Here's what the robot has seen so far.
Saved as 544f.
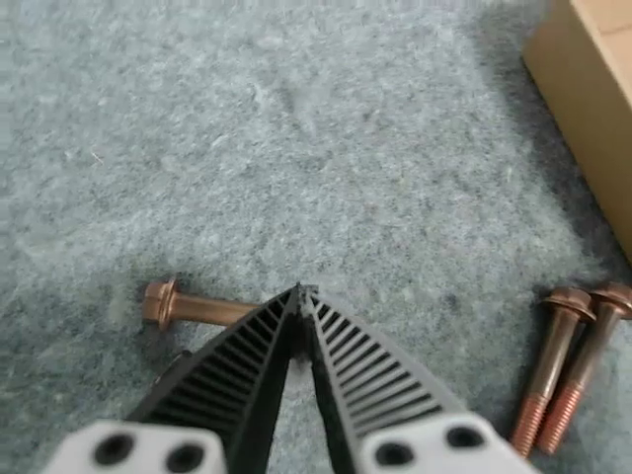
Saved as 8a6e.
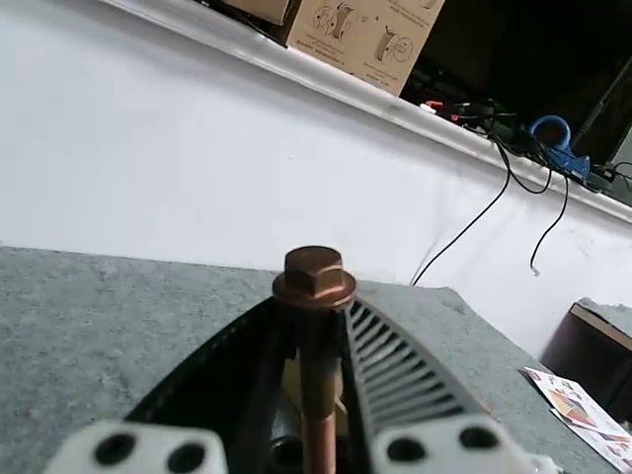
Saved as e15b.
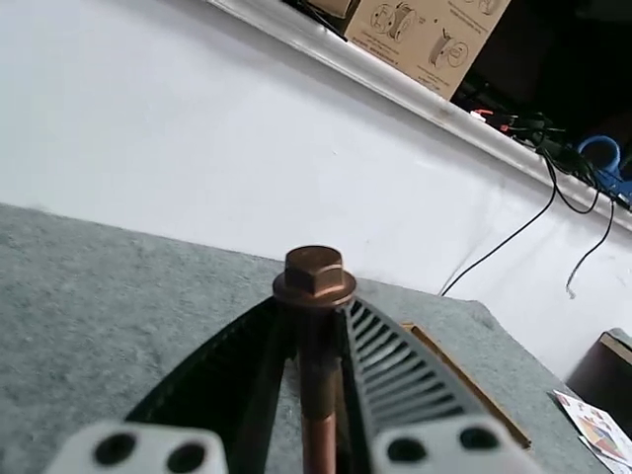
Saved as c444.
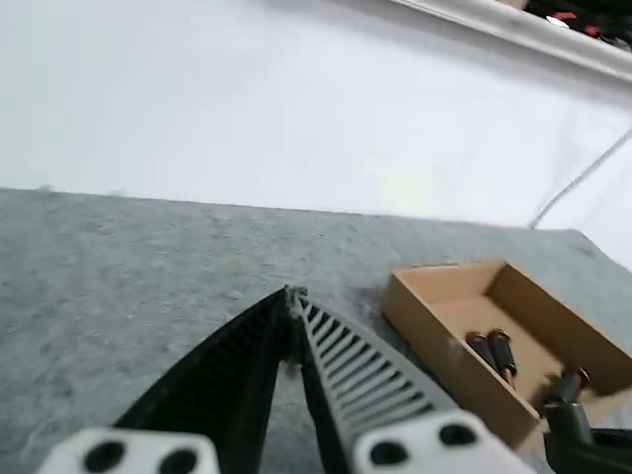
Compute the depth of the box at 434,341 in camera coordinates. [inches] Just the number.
13.0
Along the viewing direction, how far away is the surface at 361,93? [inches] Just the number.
19.1
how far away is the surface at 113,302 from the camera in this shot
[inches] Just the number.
12.1
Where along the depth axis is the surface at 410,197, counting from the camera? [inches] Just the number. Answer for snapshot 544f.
8.1
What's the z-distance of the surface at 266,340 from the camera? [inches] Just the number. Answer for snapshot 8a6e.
4.4
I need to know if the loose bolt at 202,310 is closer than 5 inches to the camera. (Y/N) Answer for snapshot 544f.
N
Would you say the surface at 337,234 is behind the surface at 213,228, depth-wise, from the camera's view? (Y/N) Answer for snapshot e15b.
Y
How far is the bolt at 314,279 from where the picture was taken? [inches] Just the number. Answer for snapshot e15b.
4.5
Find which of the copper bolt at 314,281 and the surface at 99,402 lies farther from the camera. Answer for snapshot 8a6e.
surface at 99,402
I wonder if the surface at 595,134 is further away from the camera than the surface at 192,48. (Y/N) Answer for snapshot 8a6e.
Y
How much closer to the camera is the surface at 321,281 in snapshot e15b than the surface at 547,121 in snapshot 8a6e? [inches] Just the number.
28.1
